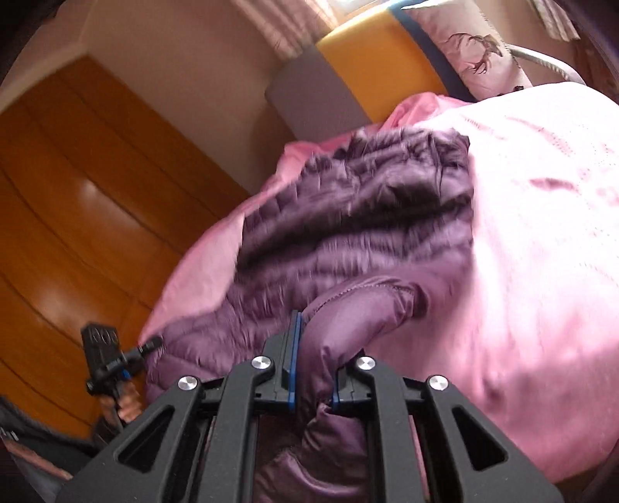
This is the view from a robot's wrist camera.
> Tell me how far into the scene point <203, 100> sits, measured from the camera.
roughly 1219mm
> Which object lies further away from the lens, point <414, 92> or point <466, 195>?
point <414, 92>
> Point <144, 130> and point <259, 366>: which is further from the camera?
point <144, 130>
